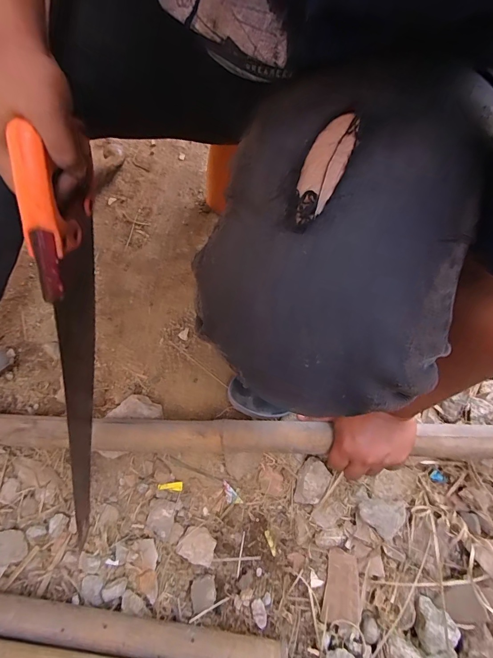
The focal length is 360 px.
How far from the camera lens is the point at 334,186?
0.17 meters

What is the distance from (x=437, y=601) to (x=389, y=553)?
0.240 feet

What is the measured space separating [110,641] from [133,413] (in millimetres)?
277

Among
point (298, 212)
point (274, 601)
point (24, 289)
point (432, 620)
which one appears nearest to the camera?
point (298, 212)

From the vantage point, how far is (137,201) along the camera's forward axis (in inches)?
26.99

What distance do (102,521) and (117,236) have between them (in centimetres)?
48.5

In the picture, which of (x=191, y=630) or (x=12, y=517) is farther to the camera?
(x=12, y=517)

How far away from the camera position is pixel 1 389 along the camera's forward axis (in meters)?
0.59

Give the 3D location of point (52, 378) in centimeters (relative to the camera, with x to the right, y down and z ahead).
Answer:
(-32.7, 8.3, 60.0)

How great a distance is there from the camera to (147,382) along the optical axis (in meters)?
0.60

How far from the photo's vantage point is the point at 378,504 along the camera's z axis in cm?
50.8

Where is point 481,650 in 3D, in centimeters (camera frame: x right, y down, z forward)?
(30.0, 41.0, 45.5)

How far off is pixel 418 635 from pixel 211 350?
490mm

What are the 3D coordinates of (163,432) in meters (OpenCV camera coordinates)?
(-0.112, 0.141, 0.485)

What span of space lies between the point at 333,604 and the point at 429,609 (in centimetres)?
12.4

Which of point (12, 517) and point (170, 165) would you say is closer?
point (12, 517)

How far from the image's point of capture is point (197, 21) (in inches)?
9.75

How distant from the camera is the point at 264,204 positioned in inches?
7.47

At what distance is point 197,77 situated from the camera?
1.405ft

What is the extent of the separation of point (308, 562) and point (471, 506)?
0.821ft

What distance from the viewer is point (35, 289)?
0.65 m

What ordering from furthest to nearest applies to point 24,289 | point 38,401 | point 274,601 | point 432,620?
point 24,289 > point 38,401 > point 274,601 > point 432,620
